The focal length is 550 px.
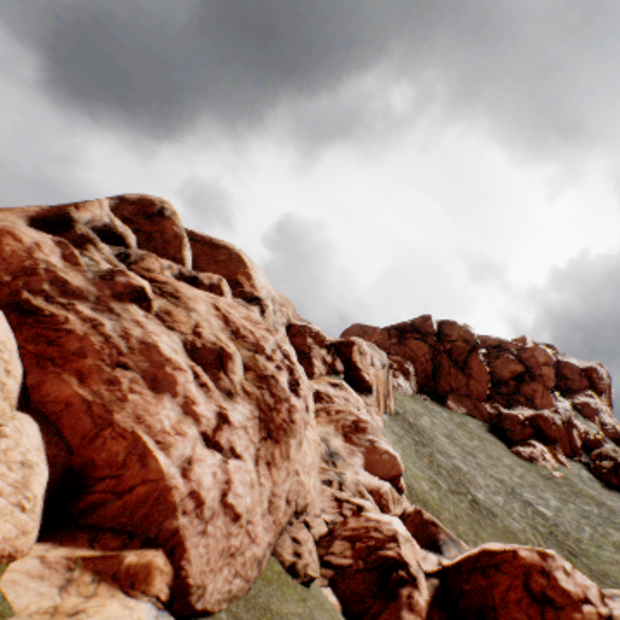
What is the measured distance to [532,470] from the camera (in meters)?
52.1

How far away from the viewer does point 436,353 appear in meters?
65.3

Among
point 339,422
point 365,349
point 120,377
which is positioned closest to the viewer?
point 120,377

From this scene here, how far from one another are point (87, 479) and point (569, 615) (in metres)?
11.5

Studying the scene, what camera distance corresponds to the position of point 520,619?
484 inches

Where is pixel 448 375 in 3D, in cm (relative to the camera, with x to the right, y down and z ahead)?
(1674, 812, 6420)

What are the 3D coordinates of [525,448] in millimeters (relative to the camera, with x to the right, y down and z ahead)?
(23836, 15397, 57063)

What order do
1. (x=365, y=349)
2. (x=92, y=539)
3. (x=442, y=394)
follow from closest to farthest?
(x=92, y=539)
(x=365, y=349)
(x=442, y=394)

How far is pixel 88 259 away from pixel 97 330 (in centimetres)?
236

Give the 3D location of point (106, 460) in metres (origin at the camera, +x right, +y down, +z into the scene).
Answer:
(-3.38, 2.61, 9.77)

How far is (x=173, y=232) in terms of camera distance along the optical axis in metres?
17.2

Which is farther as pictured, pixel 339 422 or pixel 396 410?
pixel 396 410

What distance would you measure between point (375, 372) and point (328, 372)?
5.38 metres

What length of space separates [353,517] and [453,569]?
3.36 m

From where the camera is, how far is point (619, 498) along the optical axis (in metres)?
51.7

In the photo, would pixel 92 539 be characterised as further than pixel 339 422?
No

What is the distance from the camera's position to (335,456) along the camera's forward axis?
26.0 metres

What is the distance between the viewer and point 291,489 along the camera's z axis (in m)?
12.6

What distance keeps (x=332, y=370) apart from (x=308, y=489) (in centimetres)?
2508

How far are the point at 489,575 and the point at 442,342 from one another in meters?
55.4

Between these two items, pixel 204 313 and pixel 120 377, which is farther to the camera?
pixel 204 313

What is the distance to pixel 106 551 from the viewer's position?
341 inches

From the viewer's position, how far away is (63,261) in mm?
12443
